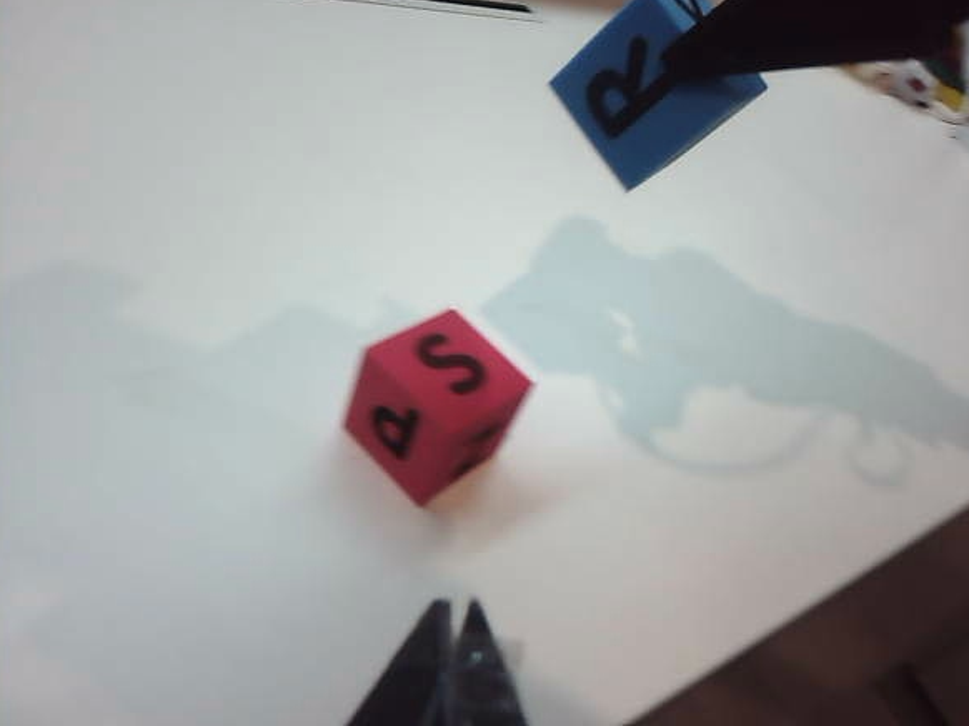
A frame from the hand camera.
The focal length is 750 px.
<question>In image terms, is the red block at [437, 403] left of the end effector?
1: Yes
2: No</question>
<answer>1: Yes</answer>
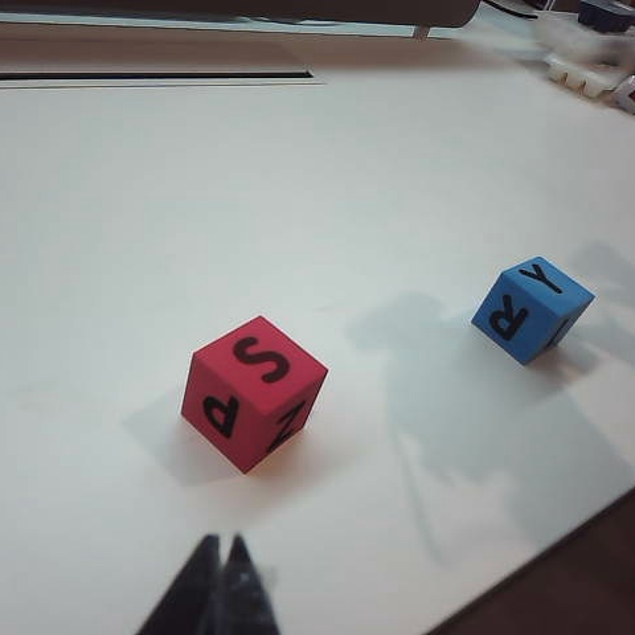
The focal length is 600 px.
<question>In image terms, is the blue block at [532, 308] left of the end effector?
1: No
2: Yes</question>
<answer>1: No</answer>
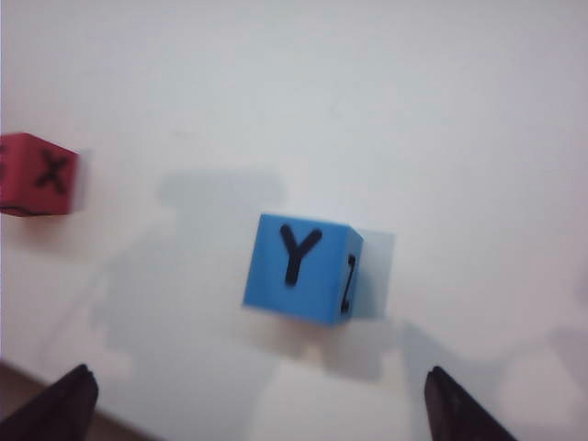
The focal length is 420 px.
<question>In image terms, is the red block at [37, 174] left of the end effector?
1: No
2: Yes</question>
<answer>2: Yes</answer>
